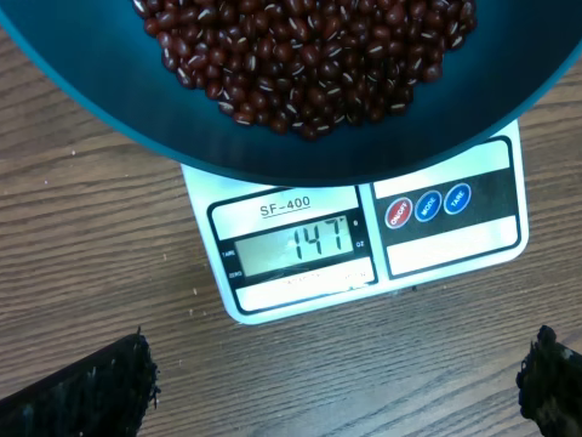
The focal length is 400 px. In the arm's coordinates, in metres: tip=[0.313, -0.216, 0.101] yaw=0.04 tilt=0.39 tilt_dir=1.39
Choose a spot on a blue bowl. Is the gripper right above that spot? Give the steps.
Blue bowl: pixel (80, 37)
Where the gripper would land: (327, 274)
Error right in the picture ≈ -0.072 m
Error up in the picture ≈ 0.083 m
Picture right, in the arm's axes = (cos(yaw), sin(yaw)) = (cos(0.04), sin(0.04)) = (0.999, 0.040)
Picture up, in the arm's axes = (-sin(yaw), cos(yaw)) = (-0.040, 0.999)
Move = error right * picture right + error up * picture up = -0.072 * (0.999, 0.040) + 0.083 * (-0.040, 0.999) = (-0.075, 0.080) m
Target = tip + move = (0.313, -0.216) + (-0.075, 0.080) = (0.238, -0.136) m
Length of the move = sqrt((-0.075)^2 + 0.080^2) = 0.110 m
Lined up (within 0.02 m)? 0.110 >= 0.02, so no
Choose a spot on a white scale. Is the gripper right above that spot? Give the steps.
White scale: pixel (314, 248)
Where the gripper would land: (327, 274)
Error right in the picture ≈ -0.006 m
Error up in the picture ≈ 0.013 m
Picture right, in the arm's axes = (cos(yaw), sin(yaw)) = (cos(0.04), sin(0.04)) = (0.999, 0.040)
Picture up, in the arm's axes = (-sin(yaw), cos(yaw)) = (-0.040, 0.999)
Move = error right * picture right + error up * picture up = -0.006 * (0.999, 0.040) + 0.013 * (-0.040, 0.999) = (-0.007, 0.013) m
Target = tip + move = (0.313, -0.216) + (-0.007, 0.013) = (0.306, -0.203) m
Length of the move = sqrt((-0.007)^2 + 0.013^2) = 0.015 m
Lined up (within 0.02 m)? 0.015 < 0.02, so yes
